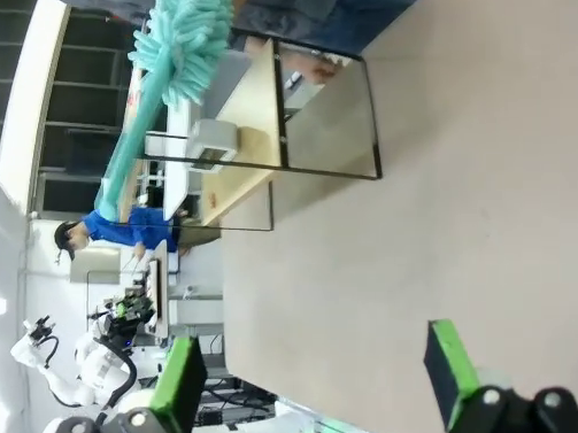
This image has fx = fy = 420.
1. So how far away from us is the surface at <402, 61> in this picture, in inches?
21.5 inches.
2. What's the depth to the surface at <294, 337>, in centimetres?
80.0 centimetres.
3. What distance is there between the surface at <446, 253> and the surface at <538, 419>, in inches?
16.1 inches.
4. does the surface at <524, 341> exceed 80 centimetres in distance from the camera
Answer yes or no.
No.
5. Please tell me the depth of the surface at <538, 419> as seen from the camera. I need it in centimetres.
8.0 centimetres.
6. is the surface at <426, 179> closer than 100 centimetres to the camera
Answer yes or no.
Yes.
